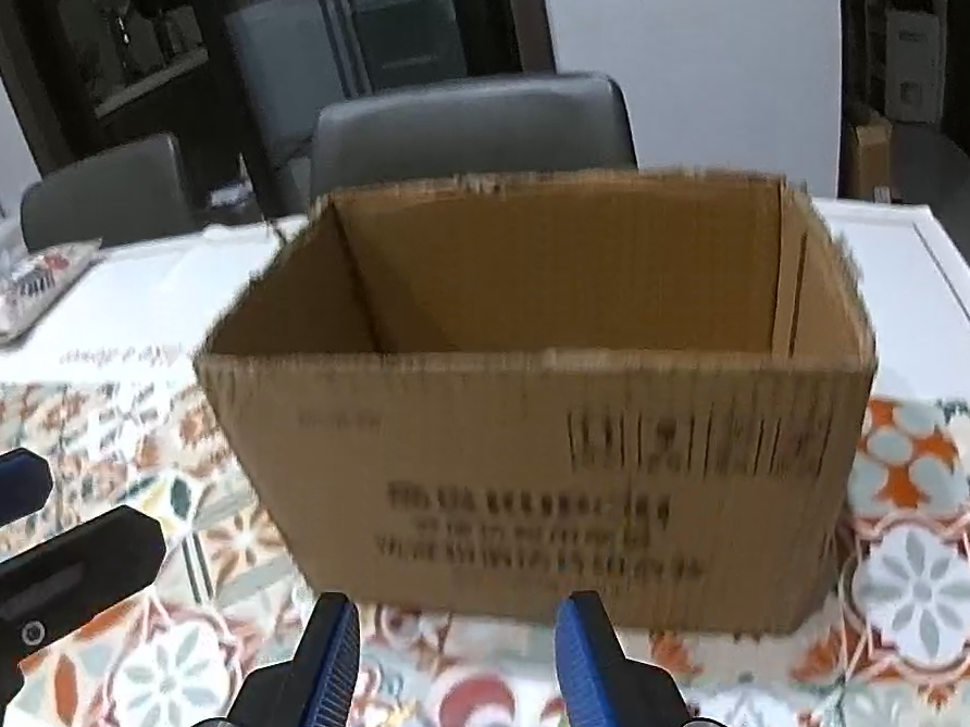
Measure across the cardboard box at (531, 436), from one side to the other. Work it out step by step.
Real size ≈ 20.2 cm
Opposite edges: (522, 618), (544, 177)
Apparent size = √((544 − 522)² + (618 − 177)²) = 442 px
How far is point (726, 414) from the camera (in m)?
0.184
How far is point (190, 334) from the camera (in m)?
0.583
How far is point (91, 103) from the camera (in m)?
1.773
